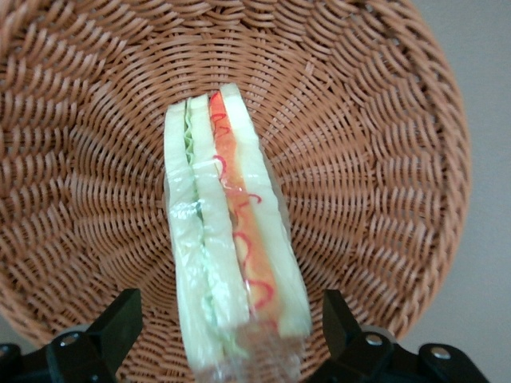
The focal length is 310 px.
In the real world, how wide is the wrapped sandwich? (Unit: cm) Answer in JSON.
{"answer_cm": 4.8}
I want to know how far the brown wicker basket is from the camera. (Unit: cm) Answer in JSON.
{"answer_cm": 20.9}
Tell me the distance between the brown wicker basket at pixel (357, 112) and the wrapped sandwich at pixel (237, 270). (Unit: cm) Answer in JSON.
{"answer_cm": 14.5}
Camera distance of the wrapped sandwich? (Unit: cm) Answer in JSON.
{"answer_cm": 11.8}
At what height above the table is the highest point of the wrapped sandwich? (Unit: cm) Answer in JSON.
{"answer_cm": 12.8}
